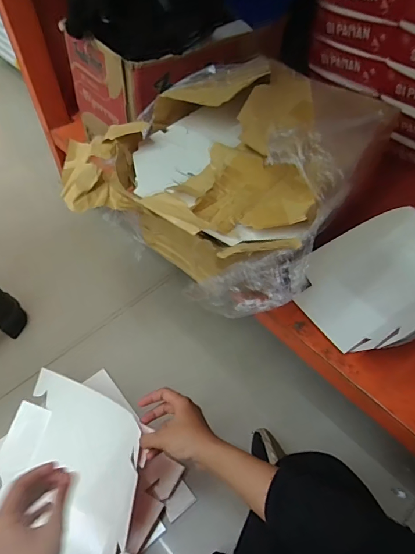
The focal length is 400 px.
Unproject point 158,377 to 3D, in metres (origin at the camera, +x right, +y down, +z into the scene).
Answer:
(-0.095, 0.195, 0.780)

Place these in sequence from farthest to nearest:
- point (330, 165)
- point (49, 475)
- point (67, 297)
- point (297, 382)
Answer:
point (67, 297)
point (297, 382)
point (330, 165)
point (49, 475)

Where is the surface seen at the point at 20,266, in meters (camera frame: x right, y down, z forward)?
(-0.426, -0.025, 0.920)

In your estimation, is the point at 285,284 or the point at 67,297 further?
the point at 67,297

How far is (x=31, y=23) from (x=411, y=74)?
701 millimetres

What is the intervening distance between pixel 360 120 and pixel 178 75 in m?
0.290

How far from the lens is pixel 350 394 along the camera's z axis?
1.831 feet

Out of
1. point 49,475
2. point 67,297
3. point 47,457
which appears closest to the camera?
point 49,475

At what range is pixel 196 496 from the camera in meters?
0.623

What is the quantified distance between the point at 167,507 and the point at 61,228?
0.686 m

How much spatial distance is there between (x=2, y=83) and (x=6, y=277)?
1194 millimetres

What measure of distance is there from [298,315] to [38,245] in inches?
26.54

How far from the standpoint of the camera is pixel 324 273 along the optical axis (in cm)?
61.6

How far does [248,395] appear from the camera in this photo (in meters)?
0.759

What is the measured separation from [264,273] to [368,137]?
235 millimetres

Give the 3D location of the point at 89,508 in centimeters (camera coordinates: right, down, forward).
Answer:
(-17.4, 34.1, 59.4)

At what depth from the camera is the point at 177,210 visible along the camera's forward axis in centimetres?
48.6

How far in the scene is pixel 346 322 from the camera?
59.9 centimetres

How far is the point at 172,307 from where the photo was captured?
78.5 cm

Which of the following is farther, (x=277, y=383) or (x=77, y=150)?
(x=277, y=383)

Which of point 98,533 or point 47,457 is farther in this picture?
point 47,457

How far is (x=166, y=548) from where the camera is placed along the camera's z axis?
599mm

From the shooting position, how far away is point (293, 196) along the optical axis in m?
0.518
